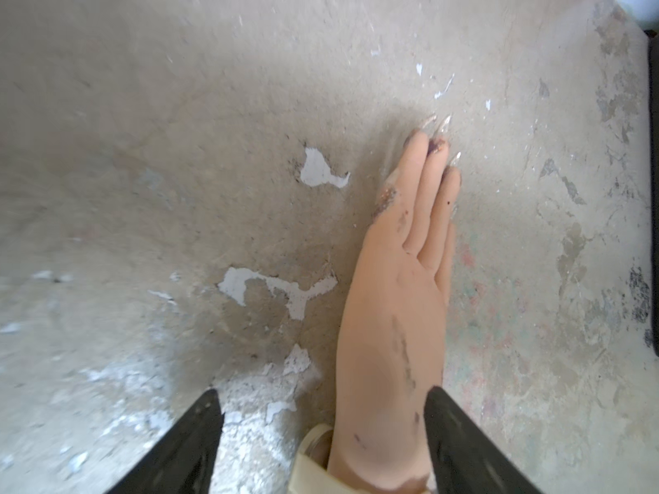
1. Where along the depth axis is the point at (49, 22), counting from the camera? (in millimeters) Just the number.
112
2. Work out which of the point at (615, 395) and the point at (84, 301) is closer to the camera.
point at (84, 301)
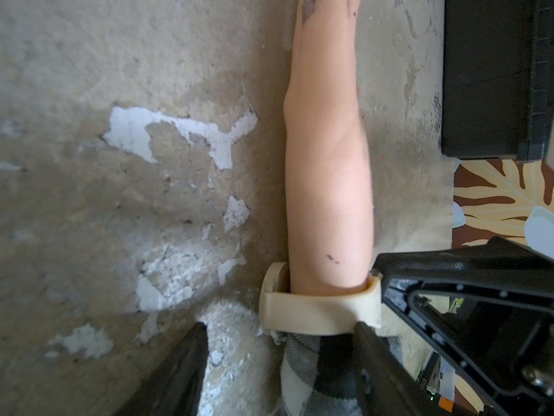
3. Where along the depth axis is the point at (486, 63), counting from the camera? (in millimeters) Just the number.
327
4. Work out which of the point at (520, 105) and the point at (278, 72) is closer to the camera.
point at (278, 72)
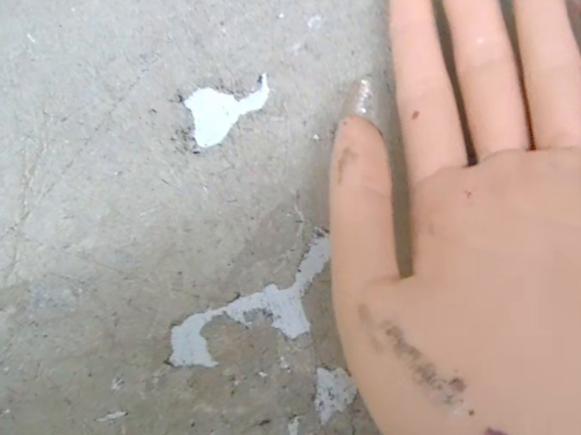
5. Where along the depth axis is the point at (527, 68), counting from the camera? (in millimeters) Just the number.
158
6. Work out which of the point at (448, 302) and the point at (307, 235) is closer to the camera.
point at (448, 302)
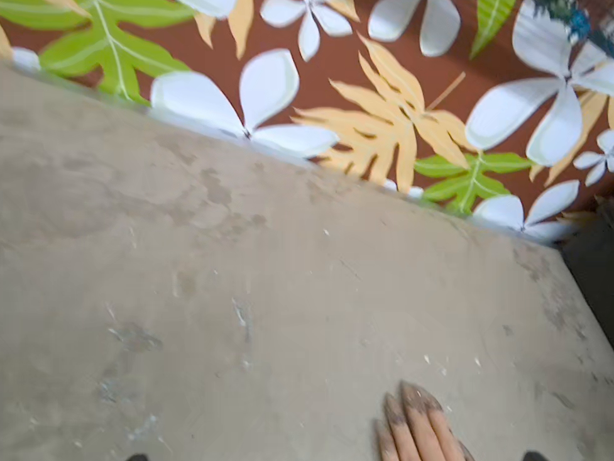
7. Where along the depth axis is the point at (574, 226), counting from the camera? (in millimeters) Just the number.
739
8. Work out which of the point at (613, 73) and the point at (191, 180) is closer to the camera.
point at (191, 180)
